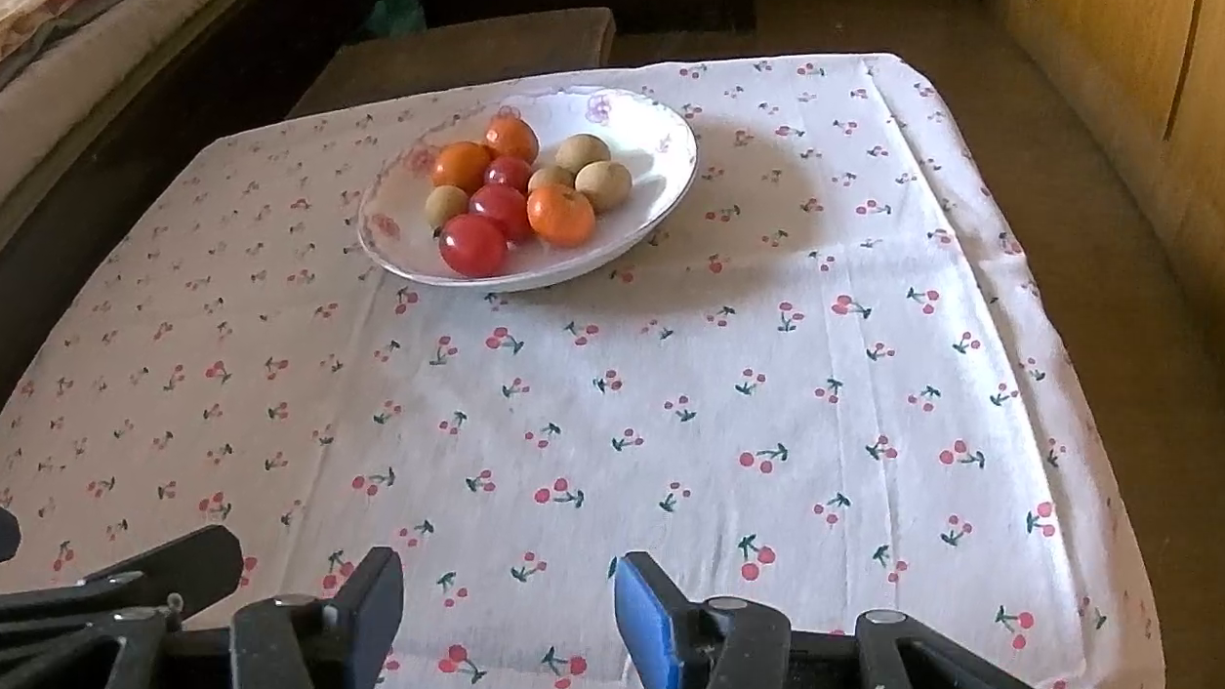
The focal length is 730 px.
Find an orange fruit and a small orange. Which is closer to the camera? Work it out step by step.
Orange fruit: pixel (459, 167), depth ≈ 39.7 cm
Small orange: pixel (561, 215), depth ≈ 35.0 cm
Comparison: 35.0 < 39.7
Closer to the camera: small orange
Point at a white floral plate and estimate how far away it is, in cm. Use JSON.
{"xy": [643, 132], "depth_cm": 39.7}
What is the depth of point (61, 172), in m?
0.495
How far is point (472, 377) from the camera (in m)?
0.336
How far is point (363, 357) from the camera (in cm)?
36.0
